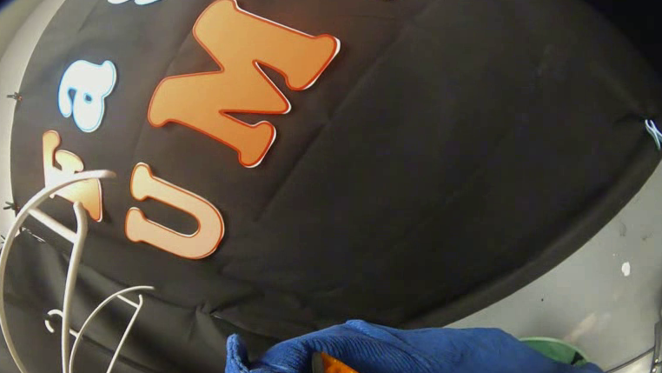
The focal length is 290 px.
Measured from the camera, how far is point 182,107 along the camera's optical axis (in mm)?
551

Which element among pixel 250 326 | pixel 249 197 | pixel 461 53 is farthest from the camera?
pixel 250 326

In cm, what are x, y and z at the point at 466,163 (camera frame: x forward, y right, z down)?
(65.0, 34.4, -7.9)

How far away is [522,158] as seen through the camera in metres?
0.635

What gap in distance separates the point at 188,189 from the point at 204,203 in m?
0.062

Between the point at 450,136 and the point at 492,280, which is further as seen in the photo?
the point at 492,280

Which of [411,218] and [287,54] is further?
[411,218]

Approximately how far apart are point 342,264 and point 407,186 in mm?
331

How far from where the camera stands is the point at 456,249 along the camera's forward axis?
2.604 ft

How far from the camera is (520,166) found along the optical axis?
64.6 cm

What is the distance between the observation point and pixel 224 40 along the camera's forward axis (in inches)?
19.51

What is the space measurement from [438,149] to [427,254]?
0.373 metres

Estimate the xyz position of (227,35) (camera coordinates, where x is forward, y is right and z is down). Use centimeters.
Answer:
(49.1, -20.1, -38.5)

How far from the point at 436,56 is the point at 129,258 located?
1102mm

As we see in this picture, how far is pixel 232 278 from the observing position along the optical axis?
80.7 cm

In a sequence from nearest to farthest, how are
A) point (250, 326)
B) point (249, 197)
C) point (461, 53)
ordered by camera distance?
1. point (461, 53)
2. point (249, 197)
3. point (250, 326)

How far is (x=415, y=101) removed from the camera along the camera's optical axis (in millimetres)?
579

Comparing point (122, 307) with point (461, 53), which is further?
point (122, 307)

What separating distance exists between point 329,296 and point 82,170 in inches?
36.89

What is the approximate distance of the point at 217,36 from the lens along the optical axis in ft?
1.604

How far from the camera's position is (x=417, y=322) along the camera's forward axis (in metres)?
1.029

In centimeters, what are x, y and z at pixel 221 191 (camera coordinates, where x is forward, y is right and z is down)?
(66.2, -27.4, 0.8)

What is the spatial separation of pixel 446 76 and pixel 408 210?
397 mm
